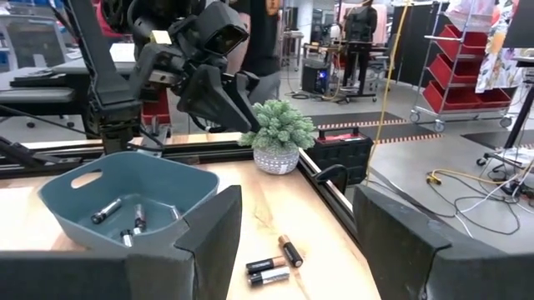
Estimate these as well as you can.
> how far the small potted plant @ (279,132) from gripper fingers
384 mm in a straight line.
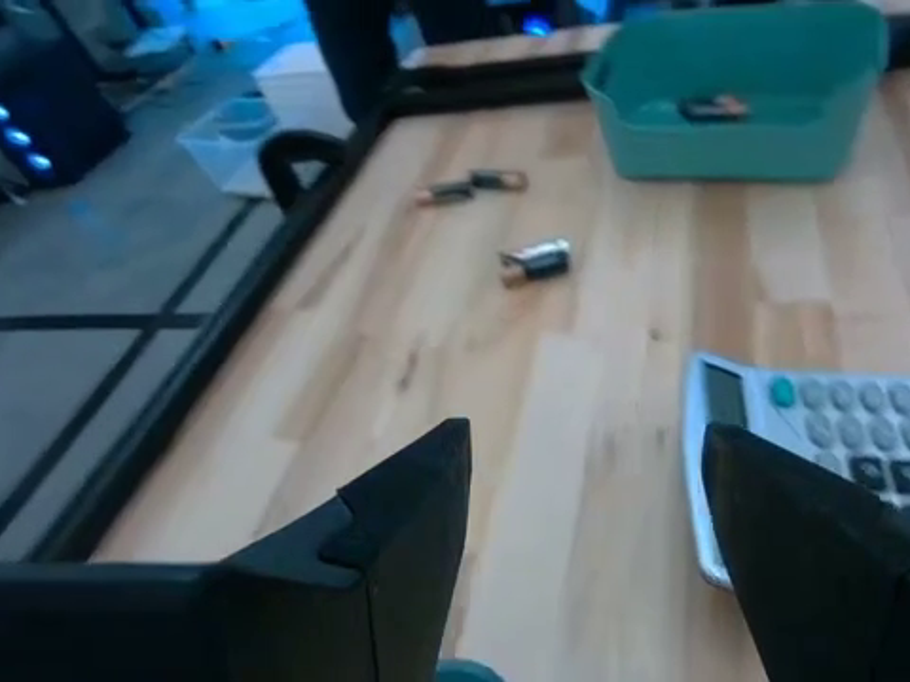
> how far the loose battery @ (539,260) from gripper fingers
327 mm in a straight line.
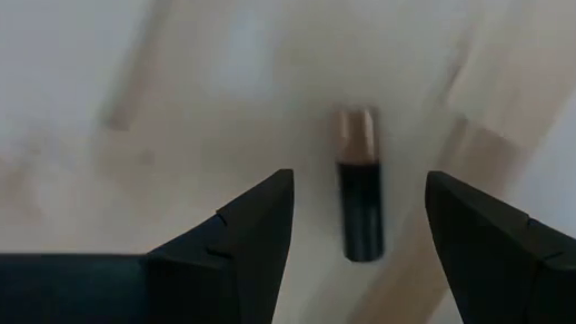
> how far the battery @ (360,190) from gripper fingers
12 mm in a straight line.
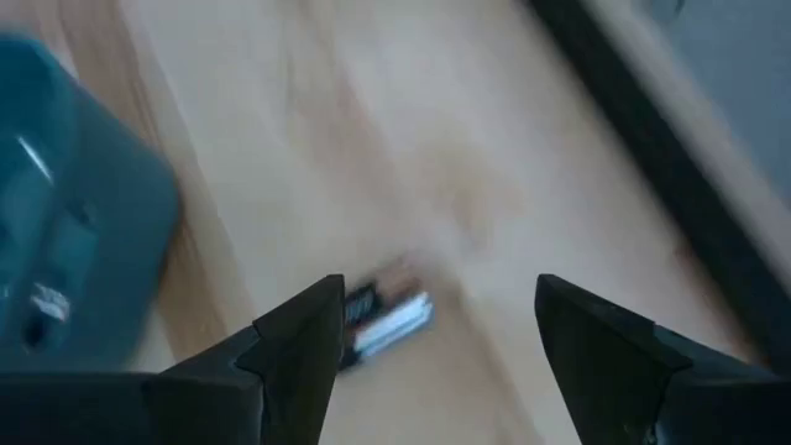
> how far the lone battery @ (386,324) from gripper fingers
64 mm in a straight line.
